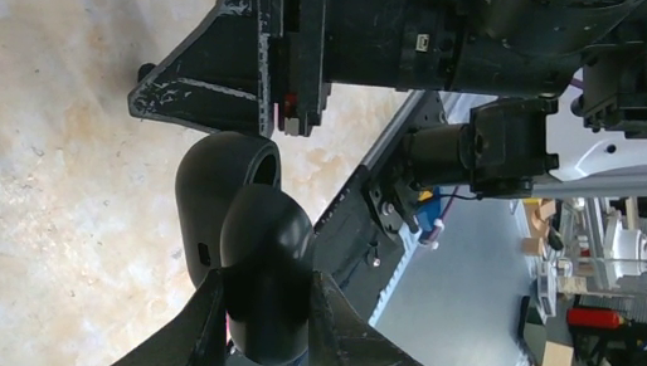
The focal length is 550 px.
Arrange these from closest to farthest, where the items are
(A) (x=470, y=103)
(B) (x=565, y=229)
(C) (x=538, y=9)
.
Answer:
1. (C) (x=538, y=9)
2. (A) (x=470, y=103)
3. (B) (x=565, y=229)

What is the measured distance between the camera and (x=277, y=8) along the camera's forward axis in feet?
0.74

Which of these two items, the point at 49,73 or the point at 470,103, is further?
the point at 470,103

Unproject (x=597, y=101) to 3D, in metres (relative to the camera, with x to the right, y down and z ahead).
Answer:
(0.117, -0.035, 0.248)

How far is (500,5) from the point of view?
0.20 meters

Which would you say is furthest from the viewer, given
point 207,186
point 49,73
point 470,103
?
point 470,103

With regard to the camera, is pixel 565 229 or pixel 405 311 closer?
pixel 405 311

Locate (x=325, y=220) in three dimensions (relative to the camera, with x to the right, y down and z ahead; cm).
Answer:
(0.0, 3.3, 46.6)

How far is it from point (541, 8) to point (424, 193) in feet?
1.41

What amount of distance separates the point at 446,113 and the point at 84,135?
462 mm

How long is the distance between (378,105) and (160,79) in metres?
0.32

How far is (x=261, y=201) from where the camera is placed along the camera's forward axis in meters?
0.12

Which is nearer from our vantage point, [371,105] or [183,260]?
[183,260]

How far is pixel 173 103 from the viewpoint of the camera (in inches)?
10.65

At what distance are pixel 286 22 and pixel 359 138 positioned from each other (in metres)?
0.29

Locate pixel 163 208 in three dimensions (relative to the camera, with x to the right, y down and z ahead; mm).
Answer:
(-98, 15, 325)

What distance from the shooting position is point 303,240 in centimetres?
12.9

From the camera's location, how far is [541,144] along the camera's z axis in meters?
0.48

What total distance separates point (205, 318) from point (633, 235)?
1.50 meters

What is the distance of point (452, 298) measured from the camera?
676 millimetres

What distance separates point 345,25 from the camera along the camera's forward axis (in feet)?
0.78

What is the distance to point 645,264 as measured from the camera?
106.7 cm

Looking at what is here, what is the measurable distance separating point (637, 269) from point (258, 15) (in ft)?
3.54
